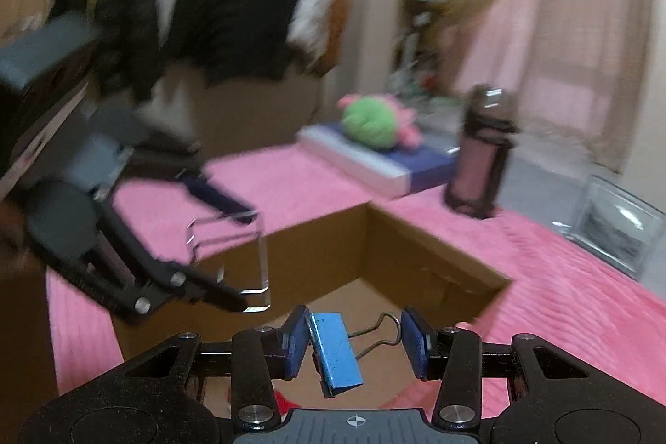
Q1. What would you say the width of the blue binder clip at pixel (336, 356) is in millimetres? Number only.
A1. 15

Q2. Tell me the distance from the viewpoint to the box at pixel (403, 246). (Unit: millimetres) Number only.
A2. 406

